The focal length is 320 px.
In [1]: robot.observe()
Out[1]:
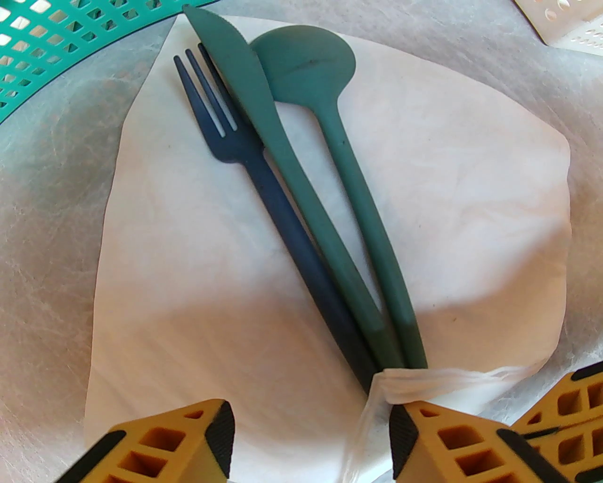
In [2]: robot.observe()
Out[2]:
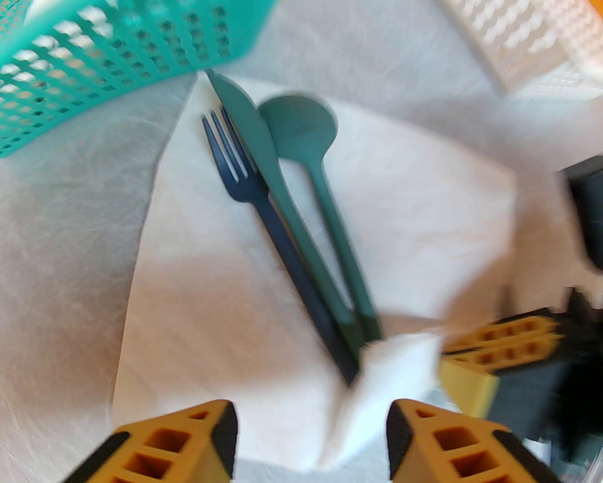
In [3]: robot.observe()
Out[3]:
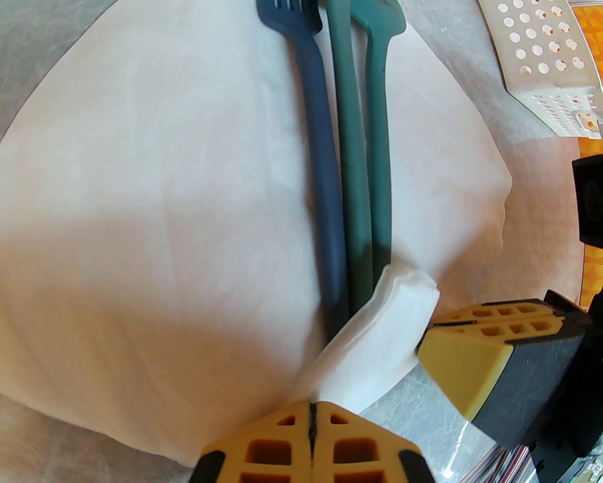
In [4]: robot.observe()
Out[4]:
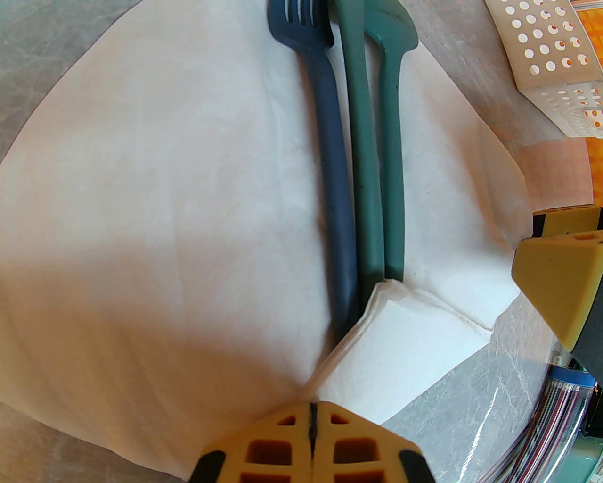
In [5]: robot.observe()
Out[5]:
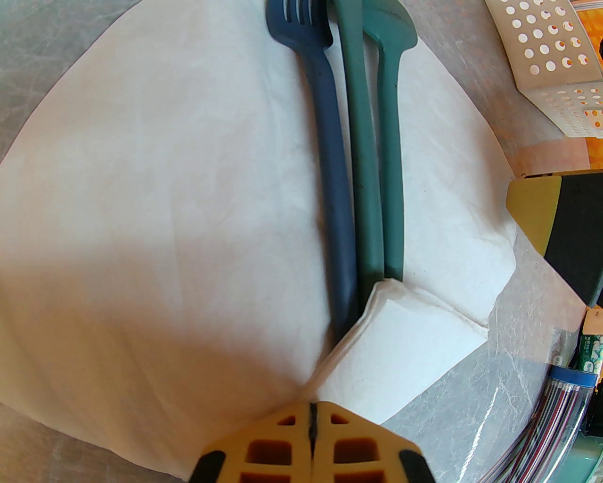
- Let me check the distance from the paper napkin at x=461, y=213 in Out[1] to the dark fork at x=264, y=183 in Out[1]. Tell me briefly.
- 7.4 cm or so.
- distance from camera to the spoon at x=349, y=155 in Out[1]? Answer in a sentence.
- Its depth is about 10.0 cm.
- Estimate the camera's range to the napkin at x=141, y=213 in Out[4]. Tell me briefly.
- About 6.7 cm from the camera.
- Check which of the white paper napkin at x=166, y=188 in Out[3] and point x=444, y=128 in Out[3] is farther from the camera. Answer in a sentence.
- That would be point x=444, y=128 in Out[3].
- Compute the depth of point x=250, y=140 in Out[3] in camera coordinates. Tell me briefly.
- About 8.0 cm.
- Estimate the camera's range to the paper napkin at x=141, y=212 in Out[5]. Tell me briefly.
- Depth: 6.7 cm.
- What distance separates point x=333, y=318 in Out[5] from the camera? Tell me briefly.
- Approximately 9.3 cm.
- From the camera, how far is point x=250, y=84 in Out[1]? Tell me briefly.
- Roughly 8.9 cm from the viewpoint.
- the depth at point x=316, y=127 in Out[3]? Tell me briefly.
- Around 8.4 cm.
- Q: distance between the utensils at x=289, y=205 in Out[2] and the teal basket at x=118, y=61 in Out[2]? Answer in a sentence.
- It comes to 10.6 cm.
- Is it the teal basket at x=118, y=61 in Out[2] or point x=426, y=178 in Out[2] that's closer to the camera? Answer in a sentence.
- The teal basket at x=118, y=61 in Out[2] is closest.
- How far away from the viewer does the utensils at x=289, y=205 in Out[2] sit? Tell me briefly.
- Roughly 13.6 cm.
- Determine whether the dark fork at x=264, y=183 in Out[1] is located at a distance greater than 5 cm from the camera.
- Yes
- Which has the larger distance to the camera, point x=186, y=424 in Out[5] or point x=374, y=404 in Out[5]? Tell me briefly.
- point x=374, y=404 in Out[5]
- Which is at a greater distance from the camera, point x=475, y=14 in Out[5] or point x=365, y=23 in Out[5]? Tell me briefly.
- Point x=475, y=14 in Out[5].
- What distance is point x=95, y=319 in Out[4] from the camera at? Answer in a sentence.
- Its depth is about 6.2 cm.
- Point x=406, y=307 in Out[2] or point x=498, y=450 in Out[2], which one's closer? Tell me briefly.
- Closer: point x=498, y=450 in Out[2]
